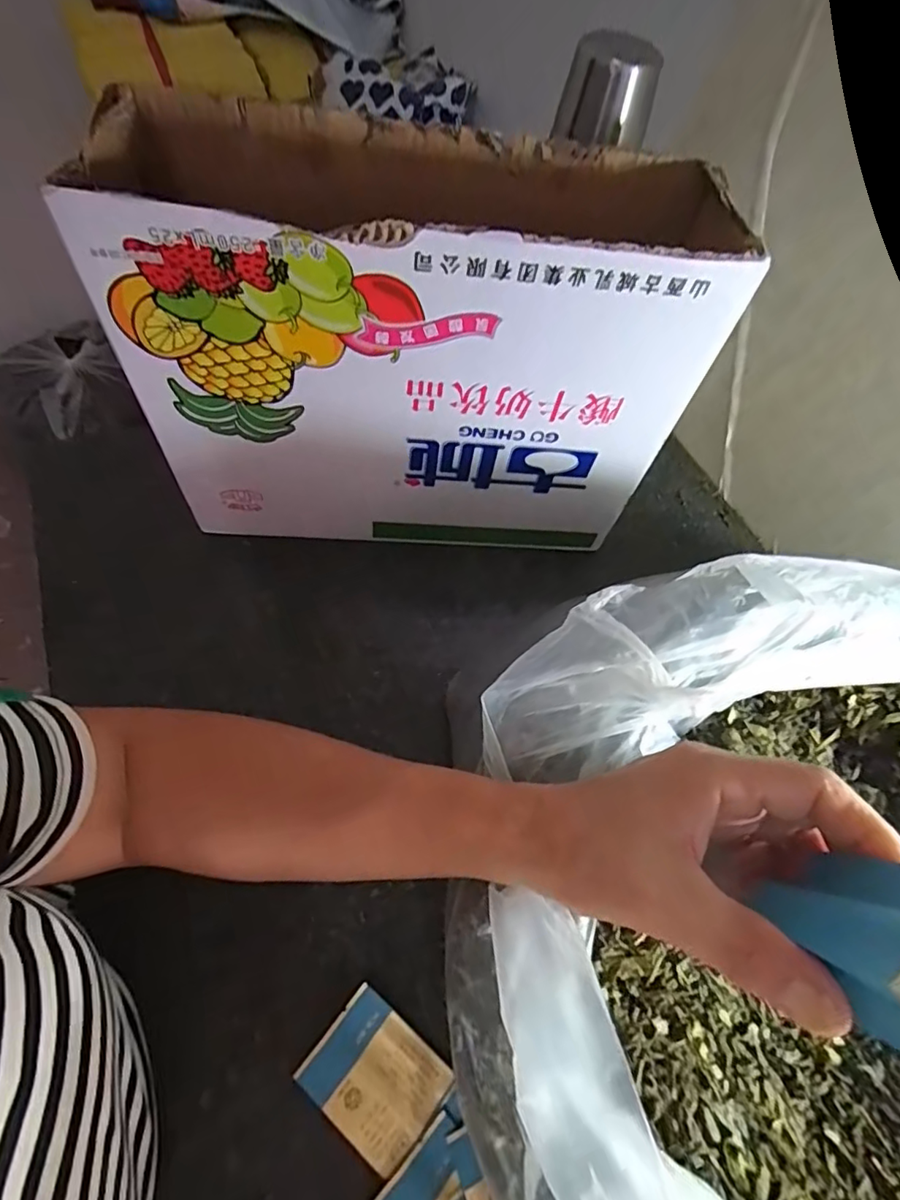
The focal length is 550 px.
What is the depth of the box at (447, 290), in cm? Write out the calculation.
Opposite edges: (41, 187), (760, 285)
Actual span: about 51.5 cm
Span in pixels = sqrt((760 - 41)^2 + (285 - 187)^2) = 726 px
Depth = focal length * actual span / span in pixels = 550 * 51.5 / 726 = 39.0 cm
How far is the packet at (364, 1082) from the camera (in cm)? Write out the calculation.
Opposite edges: (326, 1031), (425, 1131)
Actual span: about 7.5 cm
Span in pixels = sqrt((425 - 326)^2 + (1131 - 1031)^2) = 141 px
Depth = focal length * actual span / span in pixels = 550 * 7.5 / 141 = 29.3 cm
